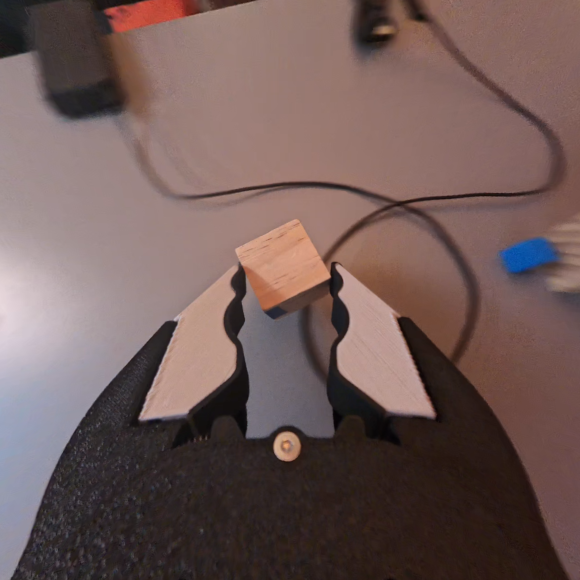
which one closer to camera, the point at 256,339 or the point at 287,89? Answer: The point at 256,339.
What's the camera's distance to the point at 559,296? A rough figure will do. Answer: About 0.20 meters.
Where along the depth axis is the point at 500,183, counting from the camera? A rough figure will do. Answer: About 0.23 meters.
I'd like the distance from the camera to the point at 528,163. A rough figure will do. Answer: About 0.24 meters.
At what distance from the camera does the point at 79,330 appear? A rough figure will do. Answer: About 0.17 meters.
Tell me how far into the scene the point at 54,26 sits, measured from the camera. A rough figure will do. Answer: About 0.23 meters.
